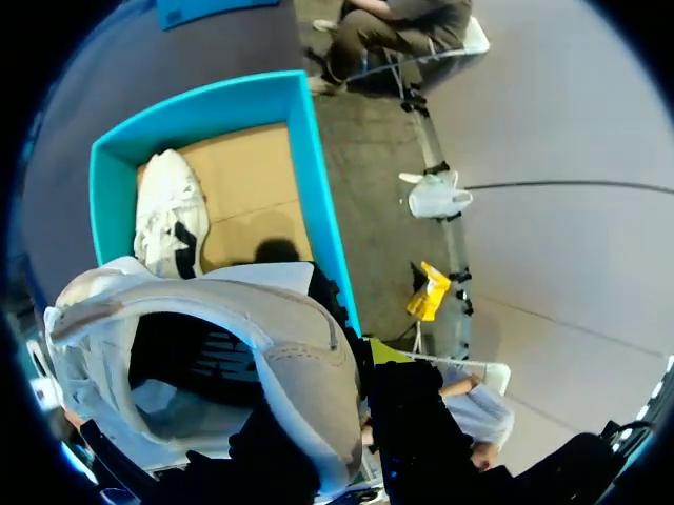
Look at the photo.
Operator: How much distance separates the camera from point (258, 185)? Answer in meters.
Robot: 0.316 meters.
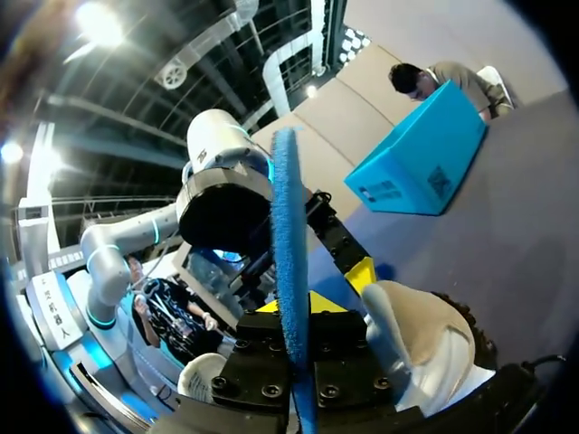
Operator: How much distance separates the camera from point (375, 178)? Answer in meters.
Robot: 0.376 meters.
